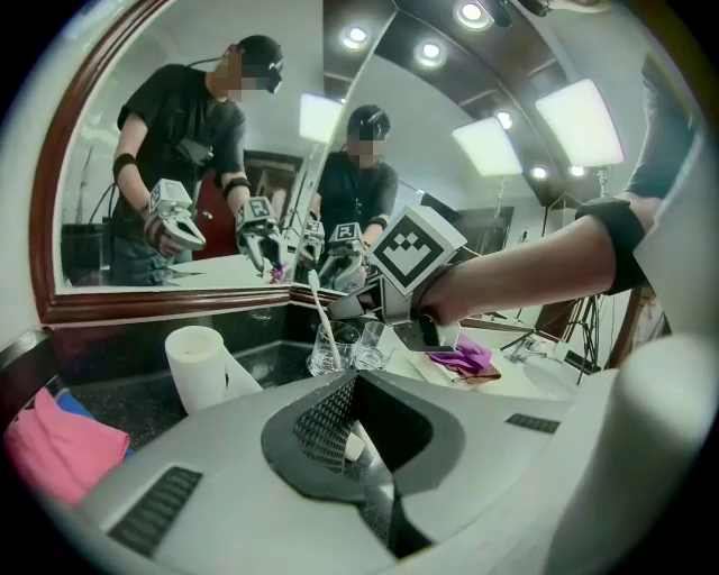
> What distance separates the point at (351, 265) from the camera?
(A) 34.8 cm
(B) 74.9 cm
A
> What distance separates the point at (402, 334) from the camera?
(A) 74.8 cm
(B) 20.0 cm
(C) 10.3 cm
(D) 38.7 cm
B
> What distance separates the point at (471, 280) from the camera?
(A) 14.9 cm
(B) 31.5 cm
A
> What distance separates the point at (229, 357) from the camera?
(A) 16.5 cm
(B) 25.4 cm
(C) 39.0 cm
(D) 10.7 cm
A
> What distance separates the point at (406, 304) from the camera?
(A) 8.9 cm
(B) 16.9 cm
B
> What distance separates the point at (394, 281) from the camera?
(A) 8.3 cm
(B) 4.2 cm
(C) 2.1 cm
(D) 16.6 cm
D
